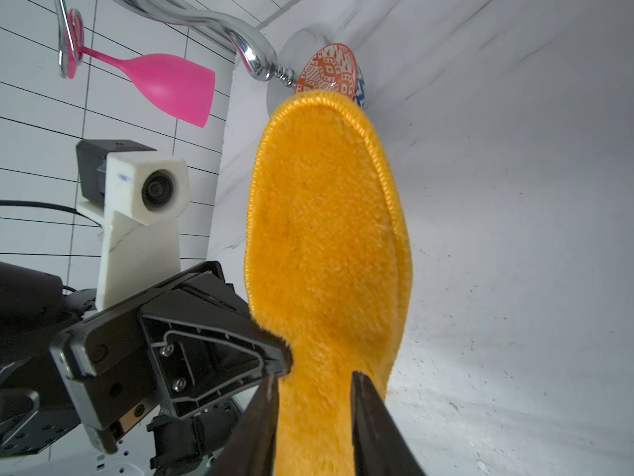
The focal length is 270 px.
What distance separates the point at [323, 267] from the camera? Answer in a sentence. From the lens, the point at [323, 267] is about 10.0 cm away.
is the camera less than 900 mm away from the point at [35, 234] yes
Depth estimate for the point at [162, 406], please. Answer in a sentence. The range from the camera to the point at [162, 406] is 13.5 cm.
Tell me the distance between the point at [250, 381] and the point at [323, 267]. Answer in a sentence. The point at [250, 381] and the point at [323, 267] are 6.6 cm apart.
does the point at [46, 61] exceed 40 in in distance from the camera no
